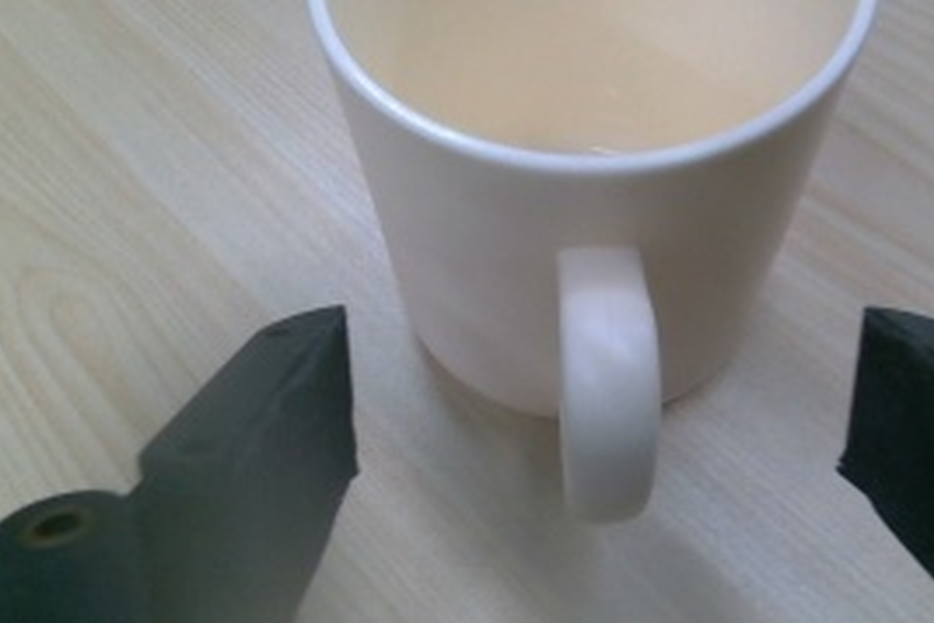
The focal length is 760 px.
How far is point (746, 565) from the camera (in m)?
0.155
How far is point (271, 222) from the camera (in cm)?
19.9
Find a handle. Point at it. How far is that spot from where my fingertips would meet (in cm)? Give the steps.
Where the fingertips would meet: pixel (594, 351), depth ~ 11.2 cm
Handle: pixel (610, 334), depth ~ 9.7 cm
Ahead = object depth - fingertip depth = 9.7 - 11.2 = -1.5 cm
Right of the fingertips ~ 0.1 cm
Down from the fingertips ~ -0.3 cm
Straight-line distance = sqrt(ahead**2 + right**2 + down**2) = sqrt((-1.5)**2 + 0.1**2 + (-0.3)**2) = 1.5 cm
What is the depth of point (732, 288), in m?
0.139
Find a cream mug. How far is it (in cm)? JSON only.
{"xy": [592, 40], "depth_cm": 17.5}
